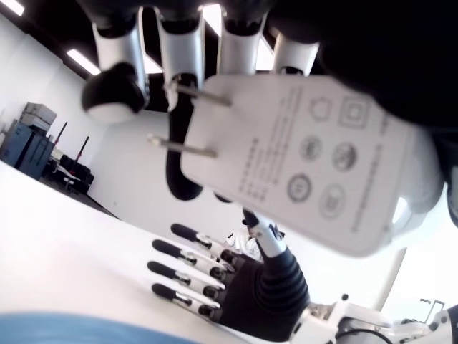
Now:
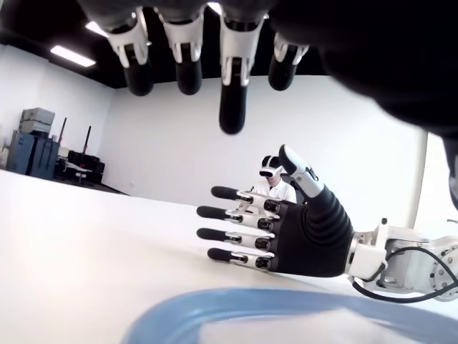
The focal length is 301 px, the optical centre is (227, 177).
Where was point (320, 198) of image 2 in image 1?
[279, 259]
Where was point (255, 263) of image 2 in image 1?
[198, 309]
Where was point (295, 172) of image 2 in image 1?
[256, 226]
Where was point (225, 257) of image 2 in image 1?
[168, 295]
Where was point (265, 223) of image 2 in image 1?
[218, 272]
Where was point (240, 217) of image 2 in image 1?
[194, 260]
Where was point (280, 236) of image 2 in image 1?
[230, 289]
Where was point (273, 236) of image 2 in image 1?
[223, 287]
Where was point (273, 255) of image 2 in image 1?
[218, 306]
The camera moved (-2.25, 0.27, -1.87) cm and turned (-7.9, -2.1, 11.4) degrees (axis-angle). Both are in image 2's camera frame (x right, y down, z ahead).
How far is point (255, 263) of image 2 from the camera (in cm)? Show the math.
Match in image 1: (198, 309)
Lens distortion: too large to triangulate
Estimated depth ≈ 30.9 cm
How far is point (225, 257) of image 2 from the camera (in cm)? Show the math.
Match in image 1: (168, 295)
Lens distortion: too large to triangulate
Estimated depth ≈ 31.5 cm
